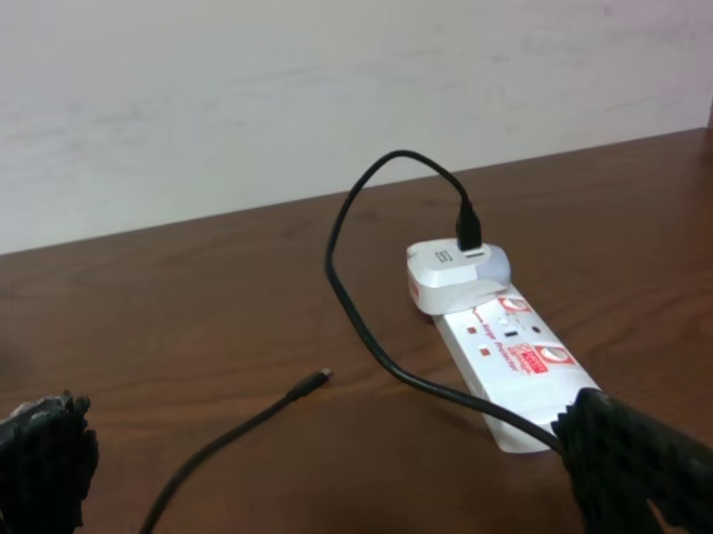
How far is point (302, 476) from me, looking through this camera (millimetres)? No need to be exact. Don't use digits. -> two hundred seventy-seven millimetres
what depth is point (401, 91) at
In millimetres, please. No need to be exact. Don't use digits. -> five hundred sixty-seven millimetres
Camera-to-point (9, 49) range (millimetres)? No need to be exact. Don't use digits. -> four hundred seventy millimetres
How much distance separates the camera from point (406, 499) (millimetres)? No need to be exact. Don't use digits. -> two hundred sixty millimetres
